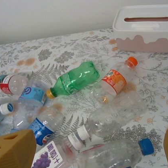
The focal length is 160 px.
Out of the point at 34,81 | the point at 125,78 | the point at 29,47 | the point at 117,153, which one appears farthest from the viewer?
the point at 29,47

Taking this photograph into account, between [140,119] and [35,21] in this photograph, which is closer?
[140,119]

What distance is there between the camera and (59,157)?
0.341 m

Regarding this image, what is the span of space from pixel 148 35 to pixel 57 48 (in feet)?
1.114

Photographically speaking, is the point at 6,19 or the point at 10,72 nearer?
the point at 10,72

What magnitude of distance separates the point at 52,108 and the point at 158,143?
25.7cm

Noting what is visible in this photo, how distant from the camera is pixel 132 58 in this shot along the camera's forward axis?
423mm

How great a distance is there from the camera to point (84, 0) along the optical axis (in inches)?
22.42

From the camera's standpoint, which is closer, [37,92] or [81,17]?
[37,92]

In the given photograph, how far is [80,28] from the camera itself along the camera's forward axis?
0.673 metres

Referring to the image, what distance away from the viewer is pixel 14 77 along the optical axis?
48.7 cm

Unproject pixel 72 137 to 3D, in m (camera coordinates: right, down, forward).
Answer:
(-0.024, 0.118, 0.357)

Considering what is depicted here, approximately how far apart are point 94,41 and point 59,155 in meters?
0.395

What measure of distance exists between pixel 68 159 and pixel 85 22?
20.11 inches

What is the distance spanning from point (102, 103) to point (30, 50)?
40.5cm

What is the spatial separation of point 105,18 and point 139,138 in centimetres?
47.1

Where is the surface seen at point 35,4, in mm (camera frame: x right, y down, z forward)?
(-183, -300, 608)

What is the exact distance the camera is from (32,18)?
0.657m

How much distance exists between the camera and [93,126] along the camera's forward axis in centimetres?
35.1

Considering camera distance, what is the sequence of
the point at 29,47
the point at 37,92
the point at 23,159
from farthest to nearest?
1. the point at 29,47
2. the point at 37,92
3. the point at 23,159

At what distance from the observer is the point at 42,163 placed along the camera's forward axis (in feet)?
1.140

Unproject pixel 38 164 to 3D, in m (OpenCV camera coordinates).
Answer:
(-0.096, 0.170, 0.349)

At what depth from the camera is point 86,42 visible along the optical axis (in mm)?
587
